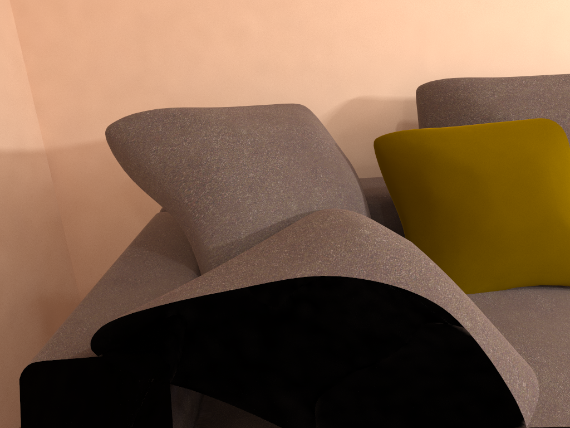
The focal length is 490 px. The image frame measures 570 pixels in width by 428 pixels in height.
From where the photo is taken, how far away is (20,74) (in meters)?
1.91

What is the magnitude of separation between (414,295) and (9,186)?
1482 mm

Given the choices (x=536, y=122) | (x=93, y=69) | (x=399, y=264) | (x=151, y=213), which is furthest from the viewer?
(x=151, y=213)

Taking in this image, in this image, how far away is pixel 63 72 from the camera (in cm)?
195

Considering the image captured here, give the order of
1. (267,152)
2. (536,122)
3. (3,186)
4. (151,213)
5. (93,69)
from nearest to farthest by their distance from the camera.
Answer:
1. (267,152)
2. (536,122)
3. (3,186)
4. (93,69)
5. (151,213)

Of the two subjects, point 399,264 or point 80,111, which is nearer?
point 399,264

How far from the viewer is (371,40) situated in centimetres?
186

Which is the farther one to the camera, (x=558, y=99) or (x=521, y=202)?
(x=558, y=99)

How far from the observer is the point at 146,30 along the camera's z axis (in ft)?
6.18

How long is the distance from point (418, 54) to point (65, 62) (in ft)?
4.49

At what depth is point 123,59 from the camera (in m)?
1.92

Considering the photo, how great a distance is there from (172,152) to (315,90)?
920mm

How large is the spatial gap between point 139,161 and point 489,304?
950 millimetres

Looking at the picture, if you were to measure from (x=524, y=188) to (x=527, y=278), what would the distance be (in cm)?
24

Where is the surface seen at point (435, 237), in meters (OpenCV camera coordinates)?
(0.41, 0.06, 1.36)

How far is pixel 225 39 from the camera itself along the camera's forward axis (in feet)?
6.18

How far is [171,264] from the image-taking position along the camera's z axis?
3.97 feet

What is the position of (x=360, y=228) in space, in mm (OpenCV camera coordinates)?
(153, 30, 996)

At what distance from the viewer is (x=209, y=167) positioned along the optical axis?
1.16 meters

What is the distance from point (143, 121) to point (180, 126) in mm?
90

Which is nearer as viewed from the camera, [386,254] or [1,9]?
[386,254]

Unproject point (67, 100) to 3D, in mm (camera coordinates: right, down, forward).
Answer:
(-875, -456, 1987)

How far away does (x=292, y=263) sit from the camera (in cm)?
91
